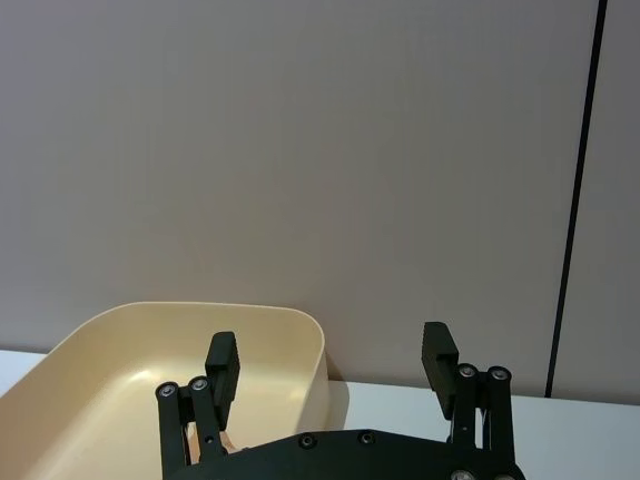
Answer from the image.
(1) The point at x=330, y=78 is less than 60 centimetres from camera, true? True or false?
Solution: True.
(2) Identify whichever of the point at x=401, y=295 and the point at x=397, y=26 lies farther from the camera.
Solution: The point at x=401, y=295.
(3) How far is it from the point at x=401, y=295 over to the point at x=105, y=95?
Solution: 27.9 centimetres.
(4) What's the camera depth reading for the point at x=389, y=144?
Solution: 30.2 centimetres.
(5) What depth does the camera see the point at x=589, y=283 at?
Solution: 31.6 centimetres.
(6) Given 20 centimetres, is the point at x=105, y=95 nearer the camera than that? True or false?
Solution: False.
